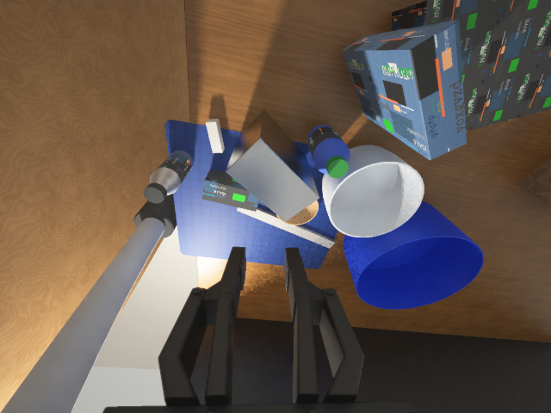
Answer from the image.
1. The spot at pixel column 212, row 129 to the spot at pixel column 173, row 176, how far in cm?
10.6
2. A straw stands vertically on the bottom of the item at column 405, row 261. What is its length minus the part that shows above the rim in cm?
11.8
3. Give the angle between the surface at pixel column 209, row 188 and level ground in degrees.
0
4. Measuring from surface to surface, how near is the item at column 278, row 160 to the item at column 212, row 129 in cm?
3.4
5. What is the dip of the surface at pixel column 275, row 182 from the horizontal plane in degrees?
0
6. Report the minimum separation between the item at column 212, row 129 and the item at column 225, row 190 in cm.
4.5
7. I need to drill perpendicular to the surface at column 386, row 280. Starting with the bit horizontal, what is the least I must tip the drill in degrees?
2
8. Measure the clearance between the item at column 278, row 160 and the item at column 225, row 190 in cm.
4.2
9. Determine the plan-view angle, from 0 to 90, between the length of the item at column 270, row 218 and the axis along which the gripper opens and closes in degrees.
27
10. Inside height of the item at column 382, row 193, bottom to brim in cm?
8.1
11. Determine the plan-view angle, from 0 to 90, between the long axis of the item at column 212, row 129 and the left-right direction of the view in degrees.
87
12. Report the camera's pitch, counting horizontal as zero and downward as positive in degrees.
54
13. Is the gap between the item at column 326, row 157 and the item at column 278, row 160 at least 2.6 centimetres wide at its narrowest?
no
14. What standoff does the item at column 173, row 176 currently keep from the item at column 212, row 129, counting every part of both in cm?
5.2
